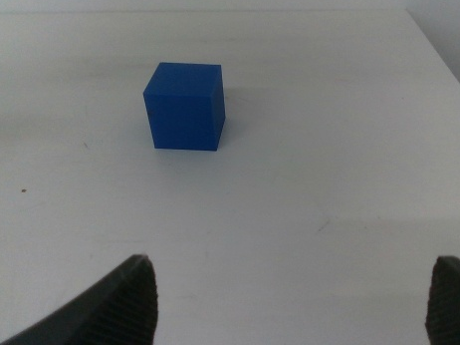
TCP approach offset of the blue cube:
23.2 centimetres
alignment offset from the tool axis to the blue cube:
left 7.1 centimetres, then up 0.7 centimetres
